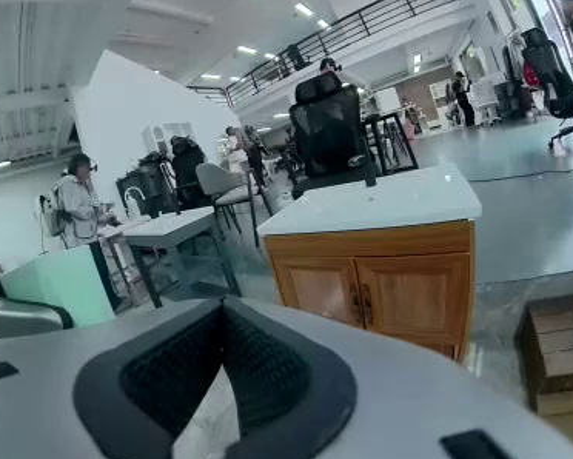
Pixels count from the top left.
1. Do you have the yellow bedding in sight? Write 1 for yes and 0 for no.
0
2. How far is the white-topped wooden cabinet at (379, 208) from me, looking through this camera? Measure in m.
0.64
